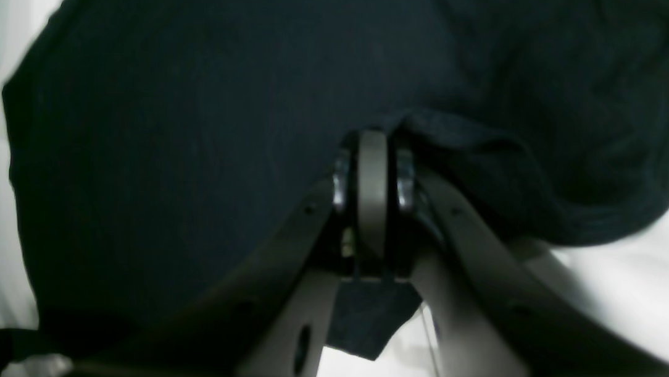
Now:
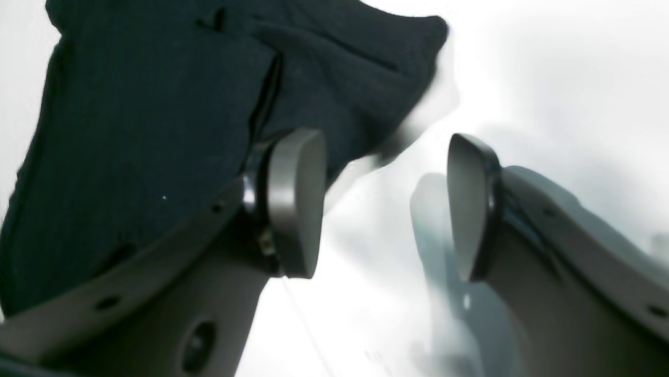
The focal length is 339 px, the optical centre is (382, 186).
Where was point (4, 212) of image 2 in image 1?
[42, 32]
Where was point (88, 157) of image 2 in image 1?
[169, 2]
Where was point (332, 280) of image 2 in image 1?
hidden
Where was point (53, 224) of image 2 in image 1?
[108, 63]
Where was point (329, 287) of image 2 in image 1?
hidden
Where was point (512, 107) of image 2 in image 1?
out of view
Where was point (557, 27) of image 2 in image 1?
out of view
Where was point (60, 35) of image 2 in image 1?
out of view
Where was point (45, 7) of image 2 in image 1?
out of view
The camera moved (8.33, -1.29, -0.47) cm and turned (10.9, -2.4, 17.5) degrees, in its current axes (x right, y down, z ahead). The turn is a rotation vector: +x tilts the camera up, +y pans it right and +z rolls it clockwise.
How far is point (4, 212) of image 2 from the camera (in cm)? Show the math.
Same point in image 1: (42, 32)
Lens distortion: too large to triangulate
Depth by eye ≈ 44.7 cm
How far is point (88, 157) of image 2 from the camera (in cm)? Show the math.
Same point in image 1: (169, 2)
Lens distortion: small
Without the rotation = (169, 2) rotated by (-10.9, 2.4, -17.5) degrees = (168, 143)
Disparity in x = 168 - 88 = 80 px
Pixels from centre = 168 - 382 = -214 px
Depth = (focal length × move right - pixels from centre × move ahead) / disparity = (339 × 8.33 - (-214) × (-0.47)) / 80 = (2823.87 - 100.58) / 80 = 2723.29 / 80 = 34.0 cm
